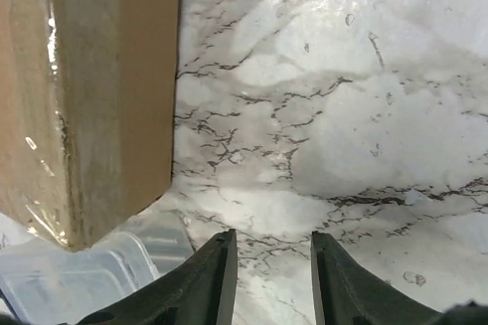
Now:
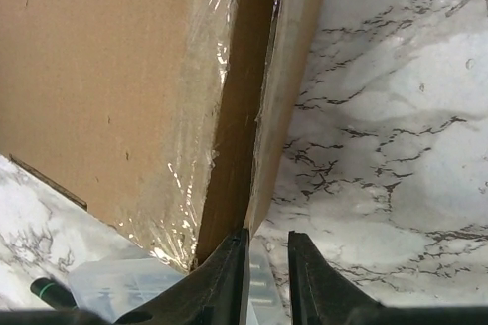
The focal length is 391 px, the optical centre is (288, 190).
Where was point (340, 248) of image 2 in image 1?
[250, 219]
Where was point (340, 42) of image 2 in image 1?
[224, 1]
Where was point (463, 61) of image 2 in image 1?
[343, 17]
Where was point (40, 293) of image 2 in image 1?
out of view
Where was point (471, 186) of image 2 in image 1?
[363, 149]
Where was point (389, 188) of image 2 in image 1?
[287, 155]
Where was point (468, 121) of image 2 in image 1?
[354, 81]
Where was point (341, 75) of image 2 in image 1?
[229, 37]
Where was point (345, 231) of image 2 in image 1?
[253, 201]
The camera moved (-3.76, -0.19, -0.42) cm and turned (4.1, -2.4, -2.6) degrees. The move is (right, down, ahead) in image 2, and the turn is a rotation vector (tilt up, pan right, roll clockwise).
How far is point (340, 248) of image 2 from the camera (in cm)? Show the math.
Match in image 1: (250, 219)
Lens distortion: small
Without the rotation = (250, 219) rotated by (-4.1, 2.4, 2.6) degrees = (264, 246)
Parallax in x = 264 − 340 = -76 px
Pixels from centre = 264 − 288 = -24 px
Depth = (focal length × move right − pixels from centre × move ahead) / parallax = (391 × (-3.76) − (-24) × (-0.42)) / (-76) = (-1470.16 − 10.08) / (-76) = -1480.24 / (-76) = 19.5 cm
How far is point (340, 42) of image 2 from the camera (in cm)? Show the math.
Match in image 1: (224, 1)
Lens distortion: small
Without the rotation = (224, 1) rotated by (-4.1, 2.4, 2.6) degrees = (250, 33)
Parallax in x = 250 − 340 = -90 px
Pixels from centre = 250 − 288 = -38 px
Depth = (focal length × move right − pixels from centre × move ahead) / parallax = (391 × (-3.76) − (-38) × (-0.42)) / (-90) = (-1470.16 − 15.96) / (-90) = -1486.12 / (-90) = 16.5 cm
